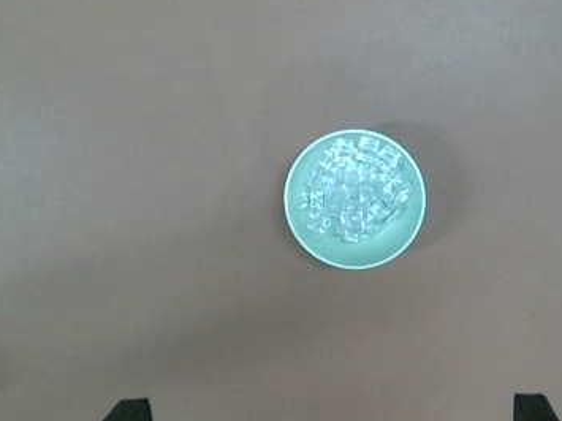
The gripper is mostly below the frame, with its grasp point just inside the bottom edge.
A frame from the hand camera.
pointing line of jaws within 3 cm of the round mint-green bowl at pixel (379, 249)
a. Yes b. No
b
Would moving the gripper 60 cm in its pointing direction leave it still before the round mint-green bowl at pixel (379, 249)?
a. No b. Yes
a
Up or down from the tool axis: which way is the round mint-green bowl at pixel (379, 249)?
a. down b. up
a
